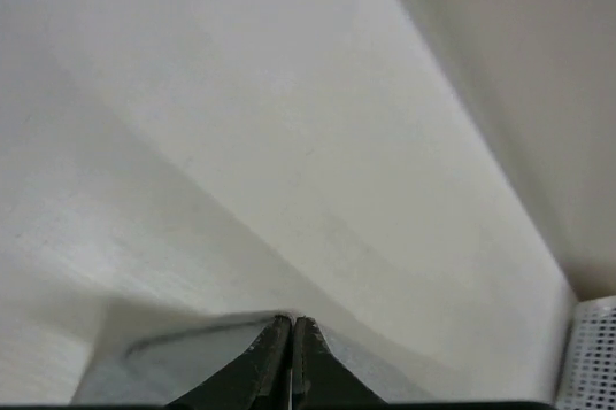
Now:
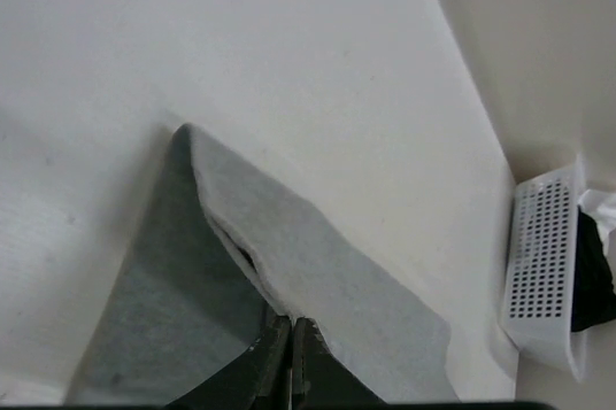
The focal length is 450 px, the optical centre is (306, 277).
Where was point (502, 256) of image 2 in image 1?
[551, 390]
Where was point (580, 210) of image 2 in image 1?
out of view
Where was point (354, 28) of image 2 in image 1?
[345, 198]
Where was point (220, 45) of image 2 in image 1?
[135, 283]
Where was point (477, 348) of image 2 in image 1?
out of view
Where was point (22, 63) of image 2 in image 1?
out of view
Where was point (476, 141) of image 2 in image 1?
[520, 269]
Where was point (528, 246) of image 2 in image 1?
[582, 384]
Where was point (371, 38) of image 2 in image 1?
[370, 201]
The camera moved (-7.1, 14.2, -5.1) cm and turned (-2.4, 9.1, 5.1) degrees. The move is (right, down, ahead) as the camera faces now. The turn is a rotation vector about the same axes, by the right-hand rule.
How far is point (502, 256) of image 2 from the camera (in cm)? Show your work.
Same point in image 1: (551, 390)
Lens distortion: small
Without the rotation = (551, 390) rotated by (2.4, -9.1, -5.1) degrees = (471, 346)
Shift in y = 346 - 256 = 90 px
Pixels from centre = 346 - 277 = 69 px
Depth = (focal length * move down - pixels from centre * move ahead) / shift = (450 * 14.2 - 69 * (-5.1)) / 90 = (6390 - (-351.9)) / 90 = 6741.9 / 90 = 74.9 cm
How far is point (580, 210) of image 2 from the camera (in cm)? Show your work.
Same point in image 1: out of view, so can't triangulate
Depth: about 79.0 cm
